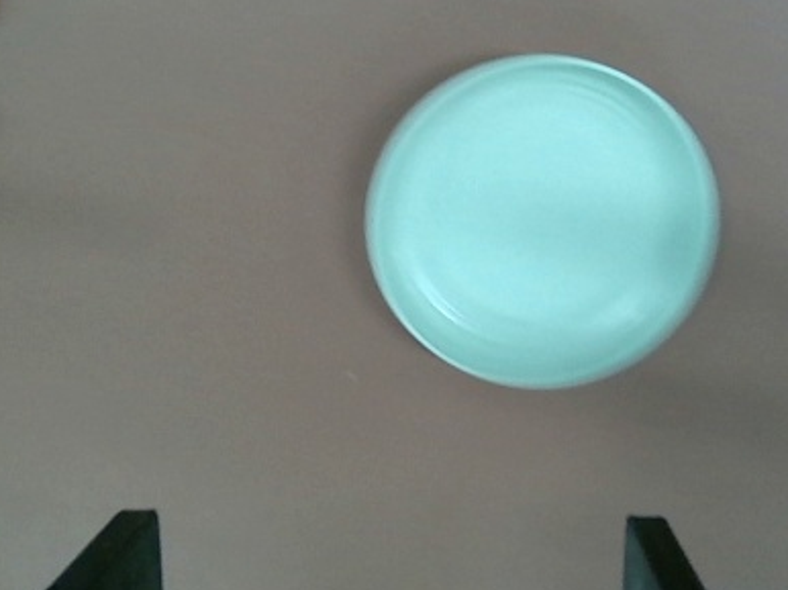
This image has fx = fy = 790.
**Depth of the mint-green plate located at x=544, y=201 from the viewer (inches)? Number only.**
18.6

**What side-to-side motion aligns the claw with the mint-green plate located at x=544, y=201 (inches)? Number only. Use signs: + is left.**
-2.7

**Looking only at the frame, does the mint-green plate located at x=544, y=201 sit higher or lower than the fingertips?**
higher

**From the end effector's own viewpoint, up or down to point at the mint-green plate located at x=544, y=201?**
up

